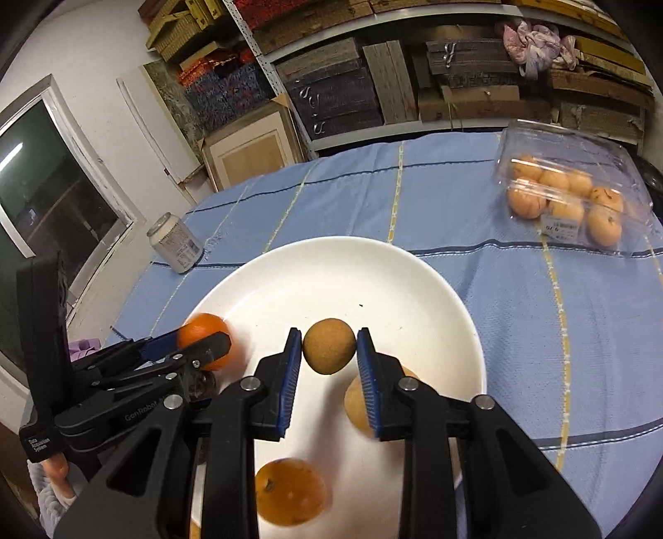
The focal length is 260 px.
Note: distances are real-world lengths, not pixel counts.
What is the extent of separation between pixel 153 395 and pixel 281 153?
3.989ft

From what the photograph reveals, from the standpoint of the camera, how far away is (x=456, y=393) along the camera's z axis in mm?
116

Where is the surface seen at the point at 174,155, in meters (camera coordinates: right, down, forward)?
(-0.892, -0.684, 1.171)

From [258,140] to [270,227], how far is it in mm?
1000

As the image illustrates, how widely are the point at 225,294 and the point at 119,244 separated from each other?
124.1 cm

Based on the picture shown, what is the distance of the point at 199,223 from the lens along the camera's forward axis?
1.577 feet

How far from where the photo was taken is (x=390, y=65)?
2.564 ft

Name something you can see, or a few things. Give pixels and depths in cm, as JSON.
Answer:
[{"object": "tan fruits", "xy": [357, 401], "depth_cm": 12.6}, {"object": "small brown fruit", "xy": [330, 351], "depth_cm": 11.3}]

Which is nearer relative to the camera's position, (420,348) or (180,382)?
(180,382)

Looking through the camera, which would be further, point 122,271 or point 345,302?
point 122,271

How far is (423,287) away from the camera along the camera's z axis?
0.536ft

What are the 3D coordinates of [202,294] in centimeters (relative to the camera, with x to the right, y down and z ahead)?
(-16.8, 2.9, 31.1)

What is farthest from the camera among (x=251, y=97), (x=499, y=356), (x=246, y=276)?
(x=251, y=97)

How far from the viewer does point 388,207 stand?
0.28 meters

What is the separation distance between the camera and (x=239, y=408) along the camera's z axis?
0.06m

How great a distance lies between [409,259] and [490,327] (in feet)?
0.26

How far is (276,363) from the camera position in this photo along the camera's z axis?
90 mm

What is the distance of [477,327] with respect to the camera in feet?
0.51
